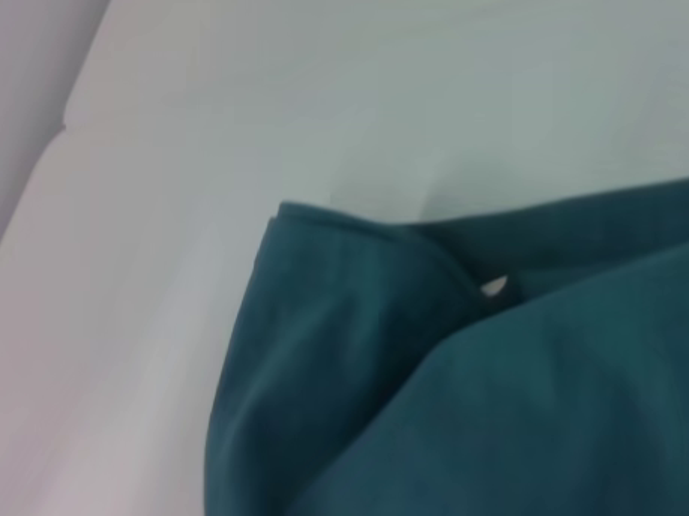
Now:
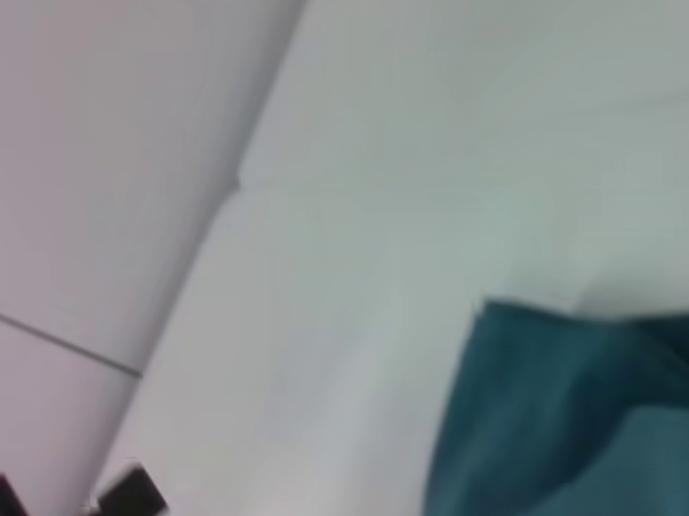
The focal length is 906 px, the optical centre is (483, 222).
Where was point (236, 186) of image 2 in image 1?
[62, 128]
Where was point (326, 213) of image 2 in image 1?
[153, 149]
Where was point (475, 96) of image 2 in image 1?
[306, 18]
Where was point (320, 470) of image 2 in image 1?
[139, 414]
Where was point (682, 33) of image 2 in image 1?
out of view
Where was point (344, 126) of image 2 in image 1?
[173, 58]
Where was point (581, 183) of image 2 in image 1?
[408, 98]
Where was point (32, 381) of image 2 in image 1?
out of view
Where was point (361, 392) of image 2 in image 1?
[183, 330]
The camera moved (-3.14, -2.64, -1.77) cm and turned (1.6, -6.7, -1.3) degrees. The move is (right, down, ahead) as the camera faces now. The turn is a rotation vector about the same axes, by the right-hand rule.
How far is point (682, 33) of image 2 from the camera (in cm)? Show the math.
Same point in image 1: out of view, so can't triangulate
Depth by eye ≈ 43.4 cm
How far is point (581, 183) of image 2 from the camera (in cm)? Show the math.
Same point in image 1: (408, 98)
Lens distortion: small
Corrected for the turn = (408, 98) rotated by (-1.6, 6.7, 1.3) degrees = (517, 124)
Parallax in x = 517 - 581 = -64 px
Pixels from centre = 517 - 483 = 34 px
Depth = (focal length × move right - pixels from centre × move ahead) / parallax = (906 × (-3.14) - 34 × (-1.77)) / (-64) = (-2844.84 - (-60.18)) / (-64) = -2784.66 / (-64) = 43.5 cm
